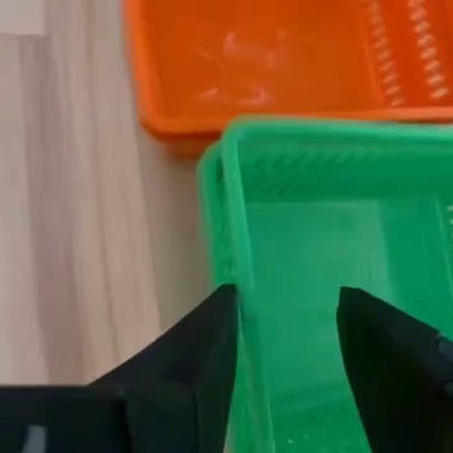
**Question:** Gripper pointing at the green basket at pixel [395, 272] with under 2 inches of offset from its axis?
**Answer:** no

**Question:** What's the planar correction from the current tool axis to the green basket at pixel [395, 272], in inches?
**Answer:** 2.6 inches to the right, then 1.8 inches down

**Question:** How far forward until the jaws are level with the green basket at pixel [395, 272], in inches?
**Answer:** 4.3 inches

